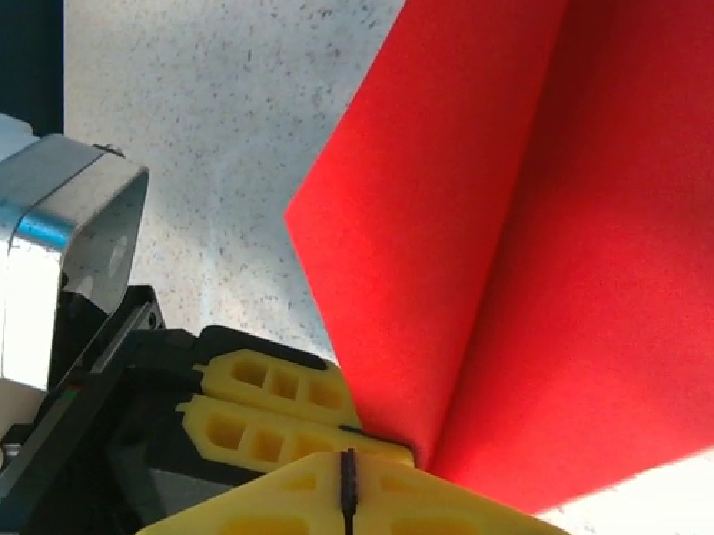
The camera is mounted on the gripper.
The spot at (x=581, y=451) is at a depth of 15.1 centimetres.
The spot at (x=341, y=464) is at a depth of 8.3 centimetres.
The spot at (x=346, y=103) is at a depth of 22.1 centimetres.
